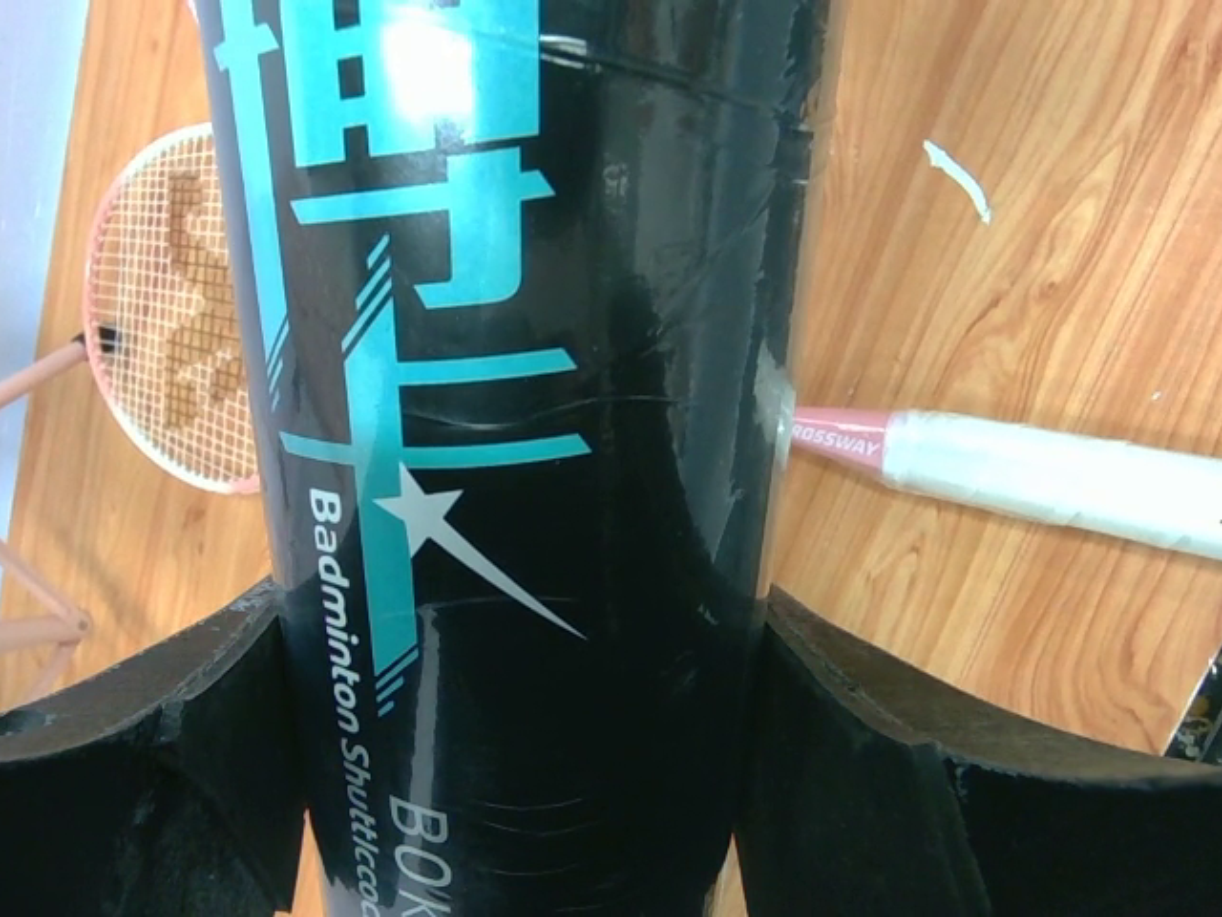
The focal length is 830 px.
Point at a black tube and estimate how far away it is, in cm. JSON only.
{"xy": [514, 167], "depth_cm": 6.4}
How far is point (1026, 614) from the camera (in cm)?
24.8
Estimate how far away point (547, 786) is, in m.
0.086
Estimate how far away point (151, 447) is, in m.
0.494
